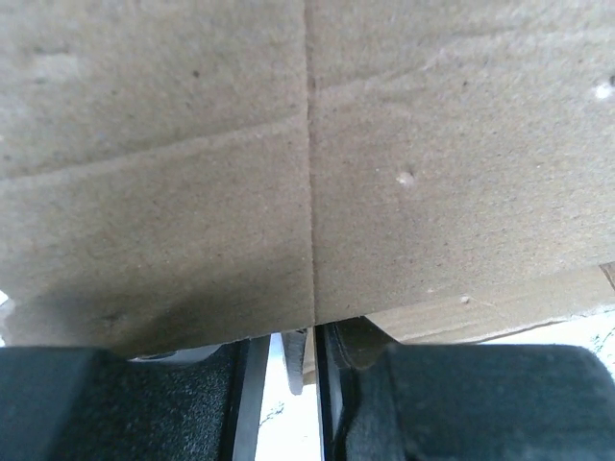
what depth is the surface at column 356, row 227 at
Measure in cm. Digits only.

6.8

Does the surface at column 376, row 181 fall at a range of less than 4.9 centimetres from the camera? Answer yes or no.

no

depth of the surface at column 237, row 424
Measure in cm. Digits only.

7.9

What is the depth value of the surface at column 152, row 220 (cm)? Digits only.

5.9

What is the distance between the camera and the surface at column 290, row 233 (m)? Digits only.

0.067

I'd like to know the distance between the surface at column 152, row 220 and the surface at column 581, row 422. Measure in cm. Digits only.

5.8

